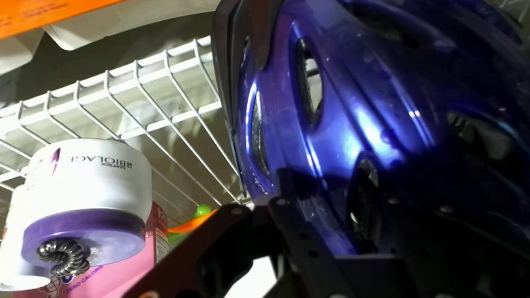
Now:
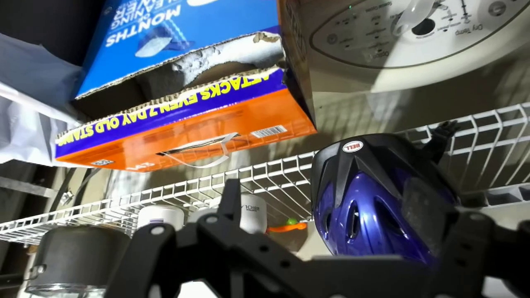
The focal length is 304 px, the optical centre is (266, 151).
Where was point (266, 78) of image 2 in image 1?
out of view
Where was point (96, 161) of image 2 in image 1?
out of view
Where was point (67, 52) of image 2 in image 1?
out of view
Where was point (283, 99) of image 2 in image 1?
out of view
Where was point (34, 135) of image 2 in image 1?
out of view
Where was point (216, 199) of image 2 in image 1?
[41, 154]
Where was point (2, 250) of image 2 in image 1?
out of view
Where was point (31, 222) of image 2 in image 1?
out of view
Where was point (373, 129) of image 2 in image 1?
hidden
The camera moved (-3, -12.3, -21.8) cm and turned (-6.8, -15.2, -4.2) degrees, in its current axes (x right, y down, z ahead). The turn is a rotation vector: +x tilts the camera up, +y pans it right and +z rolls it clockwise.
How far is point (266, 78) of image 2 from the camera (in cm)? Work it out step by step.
In image 1: out of view, so can't triangulate
Depth: about 26.8 cm
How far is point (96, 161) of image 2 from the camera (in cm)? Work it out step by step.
In image 1: out of view, so can't triangulate
Depth: about 37.6 cm
